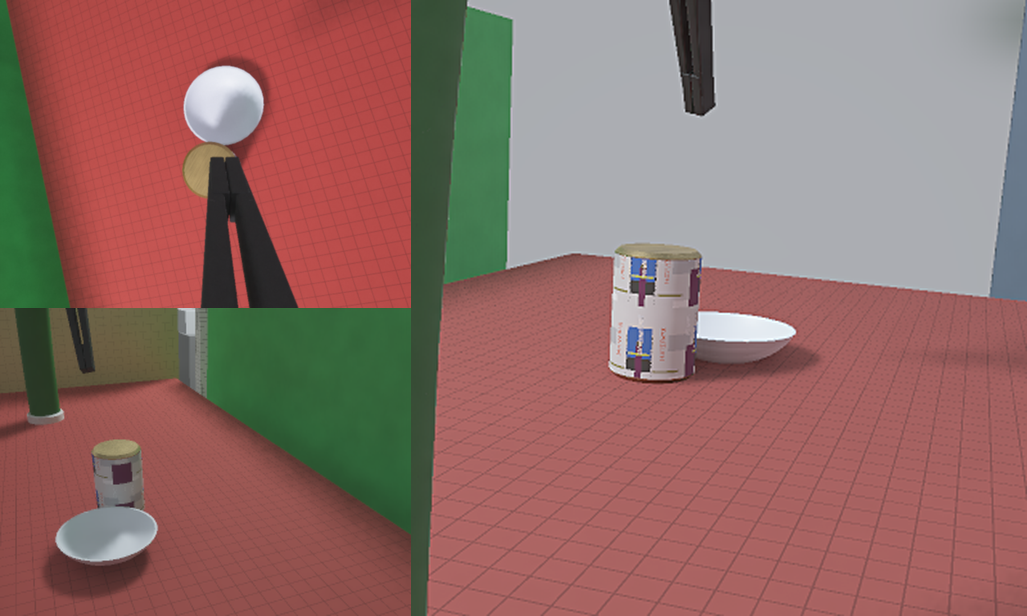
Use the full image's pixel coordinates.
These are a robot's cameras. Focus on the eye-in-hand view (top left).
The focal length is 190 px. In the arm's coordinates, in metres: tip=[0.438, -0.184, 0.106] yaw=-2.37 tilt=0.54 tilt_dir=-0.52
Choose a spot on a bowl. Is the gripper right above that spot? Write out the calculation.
Bowl: at (223, 105)
Going straight down, the gripper lands at: (232, 165)
Error right in the picture ≈ -0.018 m
Error up in the picture ≈ 0.106 m
Picture right, in the arm's axes = (cos(yaw), sin(yaw)) = (cos(-2.37), sin(-2.37)) = (-0.717, -0.697)
Picture up, in the arm's axes = (-sin(yaw), cos(yaw)) = (0.697, -0.717)
Move = error right × picture right + error up × picture up = -0.018 × (-0.717, -0.697) + 0.106 × (0.697, -0.717) = (0.087, -0.063) m
Goal = tip + move = (0.438, -0.184) + (0.087, -0.063) = (0.525, -0.247) m
Length of the move = √(0.087² + (-0.063)²) = 0.107 m
Lined up (within 0.02 m)? 0.107 ≥ 0.02, so no
